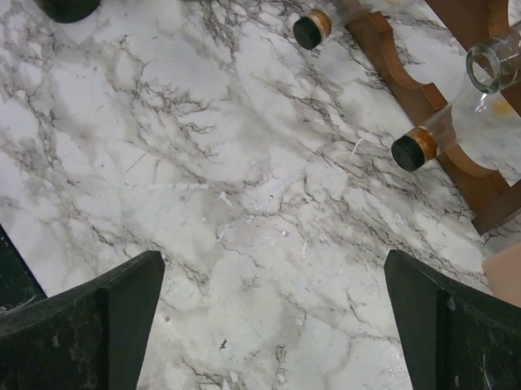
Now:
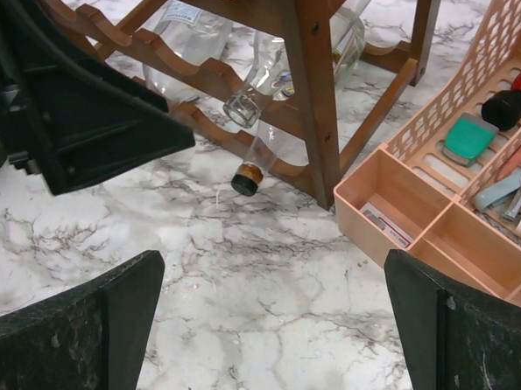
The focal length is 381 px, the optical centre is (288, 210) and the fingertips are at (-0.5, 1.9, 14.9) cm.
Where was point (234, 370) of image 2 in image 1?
[282, 351]
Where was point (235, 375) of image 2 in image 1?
[281, 358]
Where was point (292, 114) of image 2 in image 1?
out of view
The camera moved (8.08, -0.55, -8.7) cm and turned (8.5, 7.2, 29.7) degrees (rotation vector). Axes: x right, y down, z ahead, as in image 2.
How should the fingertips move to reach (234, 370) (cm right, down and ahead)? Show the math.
In image 1: (282, 351)
Lens distortion: small
Without the rotation = (282, 351) rotated by (-8.5, -7.2, -29.7) degrees = (325, 412)
Disparity in x = 325 - 234 = 91 px
Pixels from centre = 325 - 288 = 37 px
Depth = (focal length · move right - pixels from centre · move ahead) / disparity = (381 · 8.08 - 37 · (-8.7)) / 91 = (3078.48 - (-321.9)) / 91 = 3400.38 / 91 = 37.4 cm
Right of the camera = (x - centre x) · depth / focal length = (234 - 288) · 37.4 / 381 = -5.3 cm
Down from the camera = (y - centre y) · depth / focal length = (370 - 210) · 37.4 / 381 = 15.7 cm
Offset = (right, down, depth) - fingertips = (-5.3, 15.7, 37.4) - (-0.5, 1.9, 14.9) = (-4.8, 13.8, 22.5) cm
Between the fingers? no
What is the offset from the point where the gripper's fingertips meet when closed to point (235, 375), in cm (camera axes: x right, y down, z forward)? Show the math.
In image 1: (281, 358)
Lens distortion: small
Without the rotation = (281, 358) rotated by (-8.5, -7.2, -29.7) degrees = (327, 420)
Disparity in x = 327 - 235 = 92 px
Pixels from centre = 327 - 288 = 39 px
Depth = (focal length · move right - pixels from centre · move ahead) / disparity = (381 · 8.08 - 39 · (-8.7)) / 92 = (3078.48 - (-339.3)) / 92 = 3417.78 / 92 = 37.1 cm
Right of the camera = (x - centre x) · depth / focal length = (235 - 288) · 37.1 / 381 = -5.2 cm
Down from the camera = (y - centre y) · depth / focal length = (375 - 210) · 37.1 / 381 = 16.1 cm
Offset = (right, down, depth) - fingertips = (-5.2, 16.1, 37.1) - (-0.5, 1.9, 14.9) = (-4.7, 14.2, 22.2) cm
Between the fingers? no
